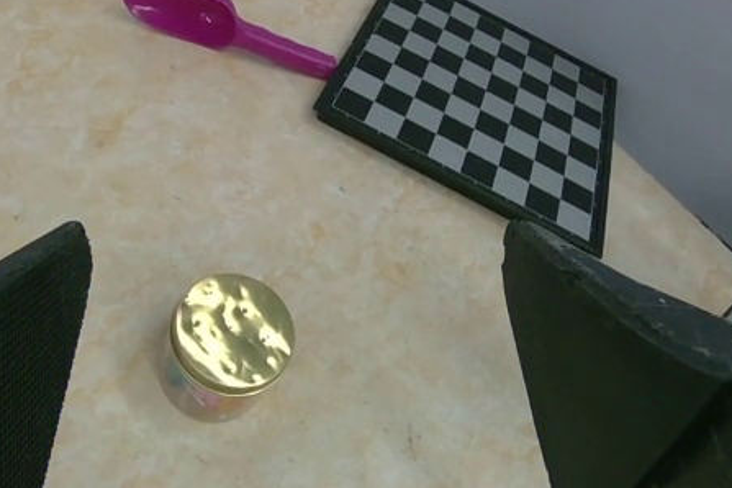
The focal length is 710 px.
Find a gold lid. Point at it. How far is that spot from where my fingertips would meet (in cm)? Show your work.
Where the fingertips would meet: pixel (296, 239), depth ~ 14.9 cm
Gold lid: pixel (234, 326), depth ~ 46.9 cm
Ahead = object depth - fingertip depth = 46.9 - 14.9 = 32.0 cm
Right of the fingertips ~ -4.1 cm
Down from the fingertips ~ 9.9 cm
Distance = sqrt(ahead**2 + right**2 + down**2) = sqrt(32.0**2 + (-4.1)**2 + 9.9**2) = 33.7 cm
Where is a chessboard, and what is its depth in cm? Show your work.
Pixel: (480, 105)
Edges: (354, 39), (608, 172)
Apparent size = sqrt((608 - 354)**2 + (172 - 39)**2) = 287 px
Physical size ~ 31.4 cm
Distance = focal length * physical size / apparent size = 710 * 31.4 / 287 = 77.7 cm
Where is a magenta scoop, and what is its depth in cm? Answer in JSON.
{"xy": [185, 9], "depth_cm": 71.0}
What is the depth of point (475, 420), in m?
0.56
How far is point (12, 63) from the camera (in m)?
0.65
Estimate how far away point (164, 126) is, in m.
0.65
